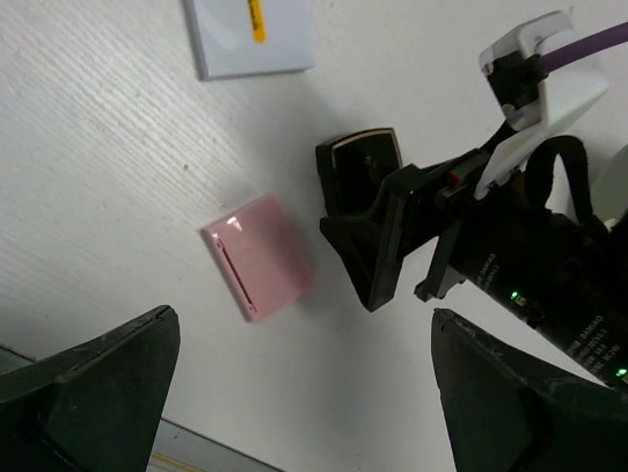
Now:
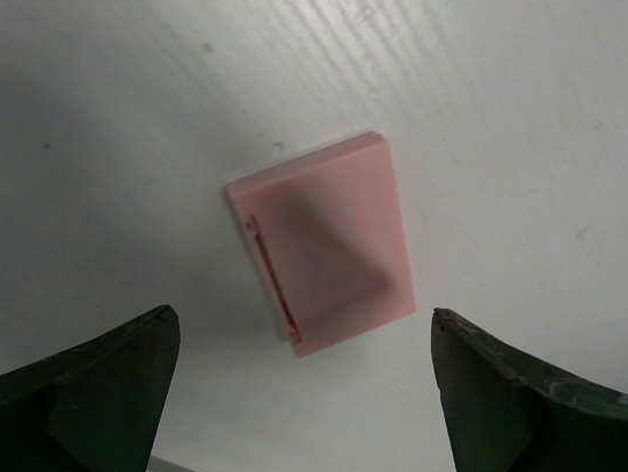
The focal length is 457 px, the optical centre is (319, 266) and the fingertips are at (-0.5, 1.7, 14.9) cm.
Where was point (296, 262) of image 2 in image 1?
[245, 263]
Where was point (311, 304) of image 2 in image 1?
[258, 288]
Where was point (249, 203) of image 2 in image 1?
[217, 233]
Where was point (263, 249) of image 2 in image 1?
[228, 259]
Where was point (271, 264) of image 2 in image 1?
[233, 266]
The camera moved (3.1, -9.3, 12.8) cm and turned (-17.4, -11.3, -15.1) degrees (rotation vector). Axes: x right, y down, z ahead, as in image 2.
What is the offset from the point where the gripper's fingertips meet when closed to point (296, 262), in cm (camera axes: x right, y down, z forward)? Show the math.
In image 1: (245, 263)
Lens distortion: small
Corrected for the turn = (245, 263) rotated by (17.4, 11.3, 15.1) degrees = (356, 113)
Disparity in y = 113 - 262 = -149 px
Pixels from centre = 113 - 266 = -153 px
Depth = (focal length · move down - pixels from centre · move ahead) / disparity = (457 · (-9.3) - (-153) · 12.8) / (-149) = (-4250.1 - (-1958.4)) / (-149) = -2291.7 / (-149) = 15.4 cm
Right of the camera = (x - centre x) · depth / focal length = (296 - 319) · 15.4 / 457 = -0.8 cm
Down from the camera = (y - centre y) · depth / focal length = (262 - 266) · 15.4 / 457 = -0.1 cm
From the fingertips = (right, down, depth) - fingertips = (-0.8, -0.1, 15.4) - (-0.5, 1.7, 14.9) = (-0.3, -1.8, 0.5) cm
Between the fingers? no
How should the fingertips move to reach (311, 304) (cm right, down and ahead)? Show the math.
In image 1: (258, 288)
Lens distortion: small
Corrected for the turn = (258, 288) rotated by (17.4, 11.3, 15.1) degrees = (363, 143)
Disparity in y = 143 - 304 = -161 px
Pixels from centre = 143 - 266 = -123 px
Depth = (focal length · move down - pixels from centre · move ahead) / disparity = (457 · (-9.3) - (-123) · 12.8) / (-161) = (-4250.1 - (-1574.4)) / (-161) = -2675.7 / (-161) = 16.6 cm
Right of the camera = (x - centre x) · depth / focal length = (311 - 319) · 16.6 / 457 = -0.3 cm
Down from the camera = (y - centre y) · depth / focal length = (304 - 266) · 16.6 / 457 = 1.4 cm
From the fingertips = (right, down, depth) - fingertips = (-0.3, 1.4, 16.6) - (-0.5, 1.7, 14.9) = (0.2, -0.3, 1.7) cm
Between the fingers? maybe
